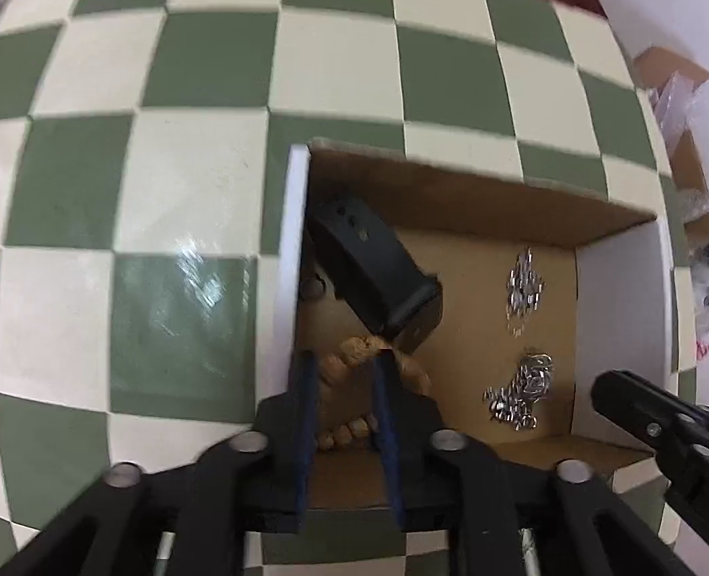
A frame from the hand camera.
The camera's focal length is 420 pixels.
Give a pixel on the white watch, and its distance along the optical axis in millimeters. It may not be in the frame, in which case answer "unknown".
unknown

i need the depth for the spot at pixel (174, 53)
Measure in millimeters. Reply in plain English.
The estimated depth of the spot at pixel (174, 53) from the camera is 195 mm.

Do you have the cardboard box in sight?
yes

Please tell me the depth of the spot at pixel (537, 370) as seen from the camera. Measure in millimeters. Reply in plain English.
The camera's distance to the spot at pixel (537, 370) comes out to 214 mm.

